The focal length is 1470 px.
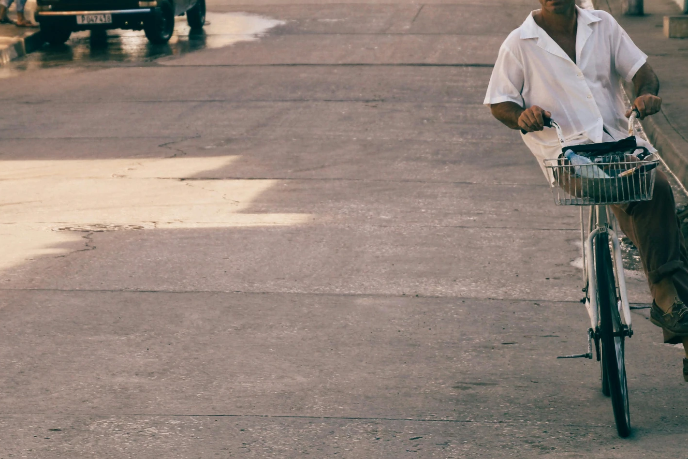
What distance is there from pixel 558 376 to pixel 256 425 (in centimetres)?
144

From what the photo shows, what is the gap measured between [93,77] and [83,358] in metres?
12.9

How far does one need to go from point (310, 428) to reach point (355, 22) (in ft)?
59.4

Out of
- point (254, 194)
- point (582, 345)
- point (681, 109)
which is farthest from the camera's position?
point (681, 109)

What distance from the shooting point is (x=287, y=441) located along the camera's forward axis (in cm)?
517

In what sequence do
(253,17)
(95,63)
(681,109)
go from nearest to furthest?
(681,109) → (95,63) → (253,17)

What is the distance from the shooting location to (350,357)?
639 centimetres

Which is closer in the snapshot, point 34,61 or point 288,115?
point 288,115

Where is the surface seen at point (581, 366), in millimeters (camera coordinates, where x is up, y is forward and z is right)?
(-593, 6339, 1028)

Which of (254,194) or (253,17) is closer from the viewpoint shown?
(254,194)

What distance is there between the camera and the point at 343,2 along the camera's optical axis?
25.0 m

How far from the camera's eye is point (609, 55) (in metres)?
5.65

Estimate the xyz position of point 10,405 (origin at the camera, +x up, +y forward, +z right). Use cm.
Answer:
(-66, 563, -125)

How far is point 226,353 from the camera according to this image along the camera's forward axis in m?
6.46

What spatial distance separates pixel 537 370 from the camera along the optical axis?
20.4 feet

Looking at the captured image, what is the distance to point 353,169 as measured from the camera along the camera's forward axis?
474 inches

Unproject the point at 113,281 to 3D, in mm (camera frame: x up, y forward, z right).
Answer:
(-279, 7978, -1233)

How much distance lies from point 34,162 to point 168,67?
6.87 m

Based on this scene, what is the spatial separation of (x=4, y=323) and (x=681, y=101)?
1016cm

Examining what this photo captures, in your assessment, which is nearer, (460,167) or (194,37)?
(460,167)

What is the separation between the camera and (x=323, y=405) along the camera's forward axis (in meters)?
5.64

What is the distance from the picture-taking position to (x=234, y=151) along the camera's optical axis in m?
13.0

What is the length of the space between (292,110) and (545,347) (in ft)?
30.1
